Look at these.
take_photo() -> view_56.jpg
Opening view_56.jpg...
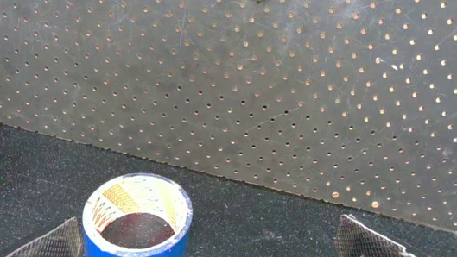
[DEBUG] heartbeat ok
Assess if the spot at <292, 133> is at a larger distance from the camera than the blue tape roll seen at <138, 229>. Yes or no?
yes
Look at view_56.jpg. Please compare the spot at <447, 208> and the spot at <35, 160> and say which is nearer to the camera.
the spot at <35, 160>
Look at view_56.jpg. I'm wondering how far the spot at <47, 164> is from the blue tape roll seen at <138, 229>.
0.15 m
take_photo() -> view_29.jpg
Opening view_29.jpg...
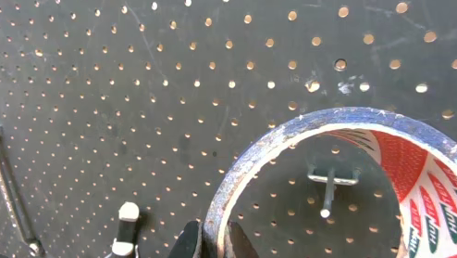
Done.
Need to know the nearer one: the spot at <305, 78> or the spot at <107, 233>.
the spot at <305, 78>
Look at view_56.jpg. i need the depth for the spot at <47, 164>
0.32 m
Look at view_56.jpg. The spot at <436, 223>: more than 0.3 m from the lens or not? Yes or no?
yes
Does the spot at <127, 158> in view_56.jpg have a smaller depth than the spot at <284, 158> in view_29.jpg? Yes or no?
no
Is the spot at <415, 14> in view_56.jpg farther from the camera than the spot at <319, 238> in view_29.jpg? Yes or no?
yes
